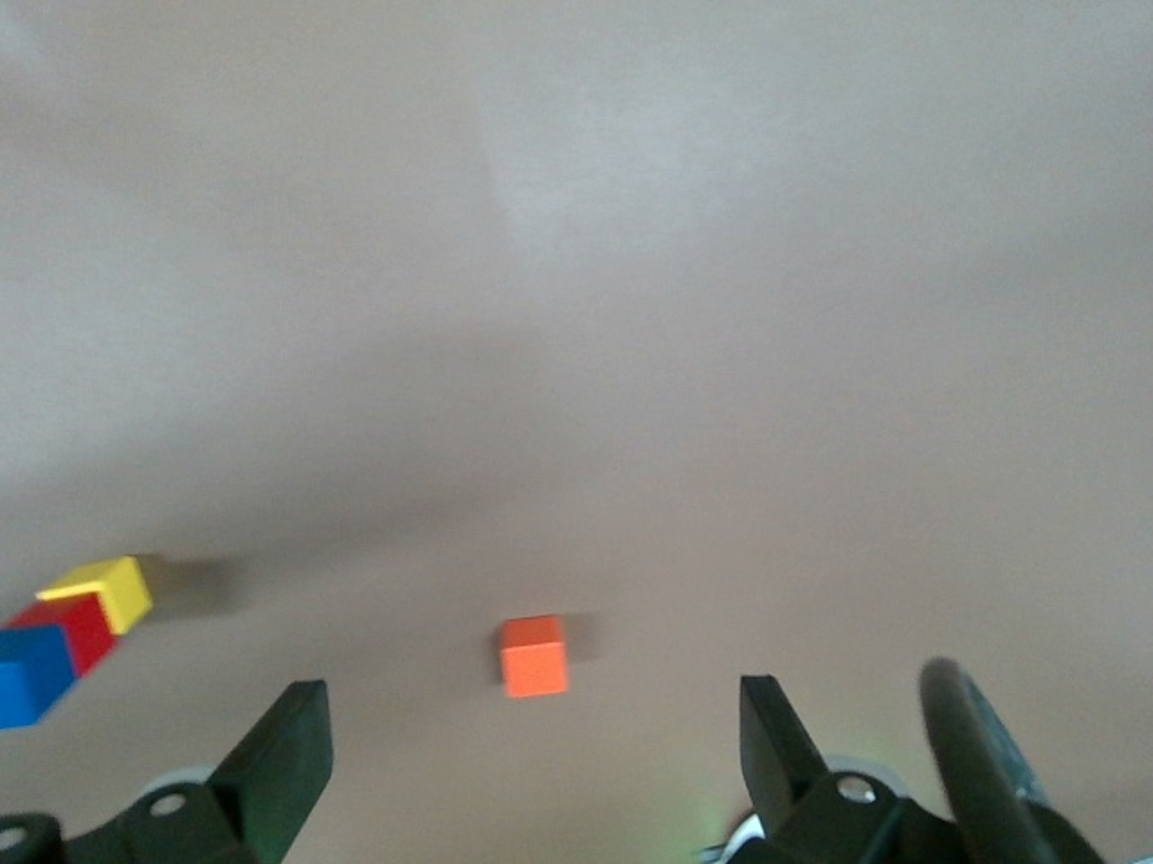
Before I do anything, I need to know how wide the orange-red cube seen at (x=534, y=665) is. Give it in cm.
5.6
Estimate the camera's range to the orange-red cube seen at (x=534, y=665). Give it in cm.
60.4
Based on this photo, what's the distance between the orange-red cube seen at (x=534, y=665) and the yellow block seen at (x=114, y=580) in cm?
35.0
